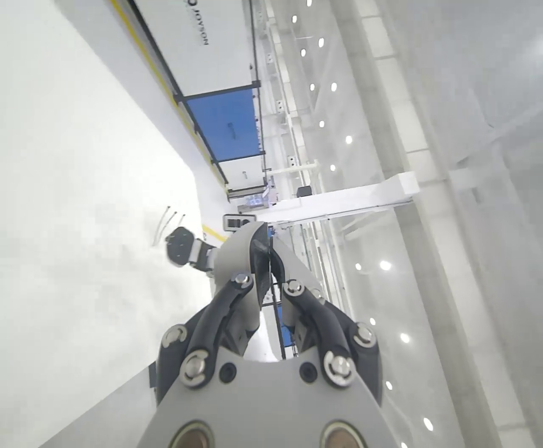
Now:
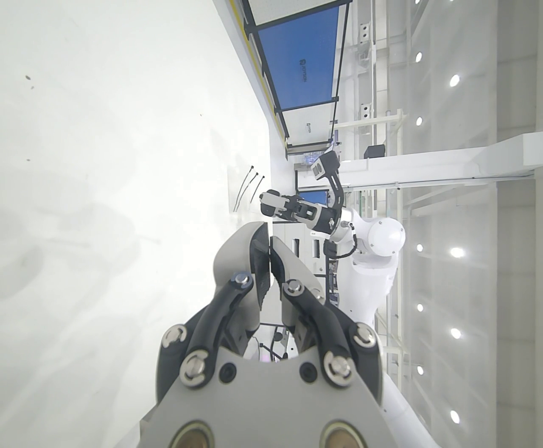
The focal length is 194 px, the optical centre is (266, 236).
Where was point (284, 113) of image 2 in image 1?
[220, 163]
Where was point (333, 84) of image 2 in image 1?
[259, 141]
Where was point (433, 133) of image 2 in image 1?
[344, 174]
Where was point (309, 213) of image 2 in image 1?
moved
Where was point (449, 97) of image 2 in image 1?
[349, 151]
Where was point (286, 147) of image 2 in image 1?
[228, 192]
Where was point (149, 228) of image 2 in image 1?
[56, 257]
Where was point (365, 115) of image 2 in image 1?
[292, 164]
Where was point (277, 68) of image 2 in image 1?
[209, 129]
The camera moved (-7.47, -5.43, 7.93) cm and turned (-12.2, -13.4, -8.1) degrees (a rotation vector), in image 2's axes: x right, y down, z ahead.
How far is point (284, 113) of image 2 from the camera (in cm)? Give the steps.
Match in image 1: (220, 163)
Lens distortion: small
Without the rotation = (220, 163) rotated by (12.2, 13.4, 8.1) degrees = (278, 110)
Disparity in x = 278 - 284 = -6 px, too small to triangulate
Estimated depth ~ 312.1 cm
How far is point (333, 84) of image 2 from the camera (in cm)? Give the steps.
Match in image 1: (259, 141)
Lens distortion: small
Without the rotation = (259, 141) rotated by (12.2, 13.4, 8.1) degrees = (327, 82)
Disparity in x = 327 - 333 = -6 px, too small to triangulate
Estimated depth ~ 250.8 cm
